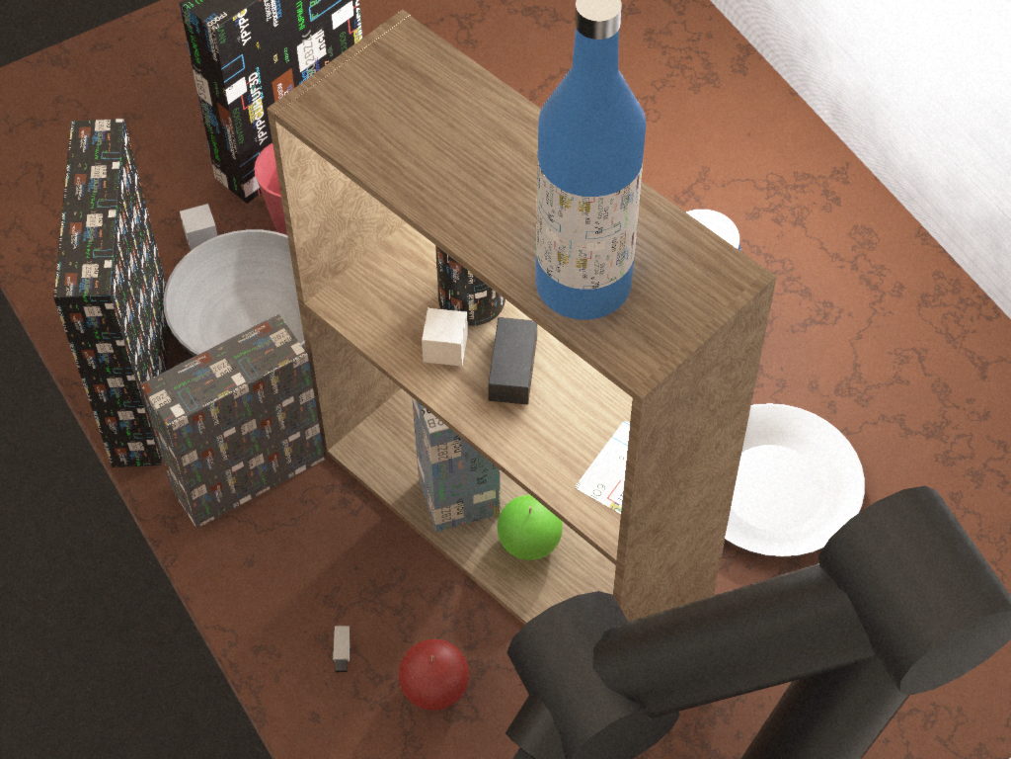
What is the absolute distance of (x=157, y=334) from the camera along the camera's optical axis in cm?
202.9

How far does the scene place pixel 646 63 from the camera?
234.0 cm

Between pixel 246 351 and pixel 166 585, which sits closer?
pixel 246 351

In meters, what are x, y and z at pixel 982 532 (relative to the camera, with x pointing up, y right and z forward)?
(-0.161, 0.505, 1.967)

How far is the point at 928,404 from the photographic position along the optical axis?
2056 mm

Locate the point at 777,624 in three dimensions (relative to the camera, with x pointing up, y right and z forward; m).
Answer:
(-0.175, 0.195, 1.332)

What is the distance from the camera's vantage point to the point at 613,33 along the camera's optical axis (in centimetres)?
122.2

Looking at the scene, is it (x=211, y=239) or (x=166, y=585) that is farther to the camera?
(x=166, y=585)

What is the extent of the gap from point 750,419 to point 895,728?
37.2cm

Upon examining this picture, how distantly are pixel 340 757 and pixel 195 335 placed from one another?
1.734ft

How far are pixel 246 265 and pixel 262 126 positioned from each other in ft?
0.53

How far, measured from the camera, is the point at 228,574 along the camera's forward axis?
194.1cm

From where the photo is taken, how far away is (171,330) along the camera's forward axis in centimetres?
211.4

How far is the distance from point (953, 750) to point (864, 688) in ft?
1.78

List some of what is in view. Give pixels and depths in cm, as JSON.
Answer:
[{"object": "box", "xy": [257, 69], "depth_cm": 207.0}]

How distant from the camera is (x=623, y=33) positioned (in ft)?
7.77

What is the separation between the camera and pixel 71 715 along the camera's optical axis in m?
2.68

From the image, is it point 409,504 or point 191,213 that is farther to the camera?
point 191,213
